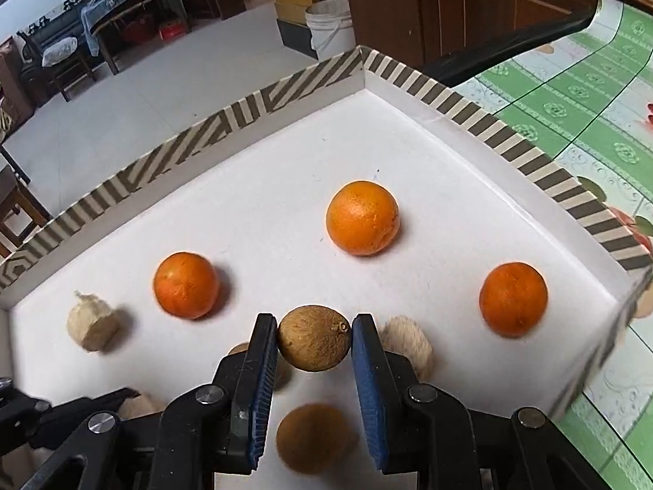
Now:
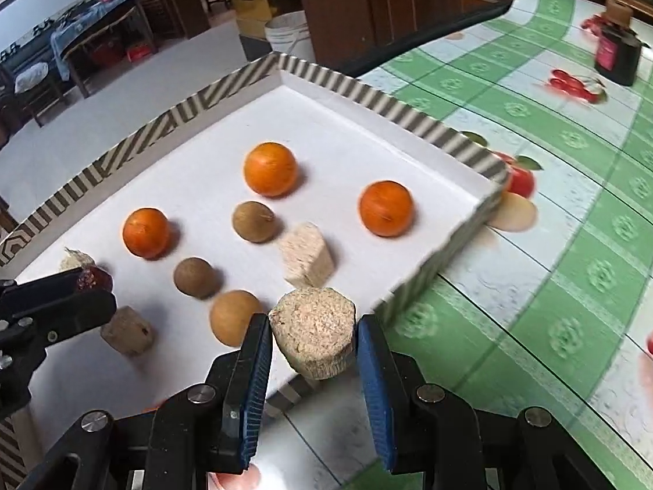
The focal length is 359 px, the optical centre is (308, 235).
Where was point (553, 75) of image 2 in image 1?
[650, 110]
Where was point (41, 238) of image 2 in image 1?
[50, 261]
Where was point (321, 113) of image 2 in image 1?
[417, 135]
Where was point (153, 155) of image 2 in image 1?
[197, 167]
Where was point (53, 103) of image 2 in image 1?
[81, 78]
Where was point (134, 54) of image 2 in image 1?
[166, 33]
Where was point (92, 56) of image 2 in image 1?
[123, 33]
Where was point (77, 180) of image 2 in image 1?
[95, 194]
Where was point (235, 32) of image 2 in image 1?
[273, 16]
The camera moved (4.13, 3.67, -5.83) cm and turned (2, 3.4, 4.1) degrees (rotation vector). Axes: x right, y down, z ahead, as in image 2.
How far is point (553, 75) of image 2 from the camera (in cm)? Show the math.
Match in image 1: (650, 110)
Lens distortion: too large to triangulate
Depth ≈ 28.3 cm
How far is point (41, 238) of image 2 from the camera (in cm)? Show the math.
Match in image 1: (50, 261)
Lens distortion: too large to triangulate
Depth ≈ 24.0 cm
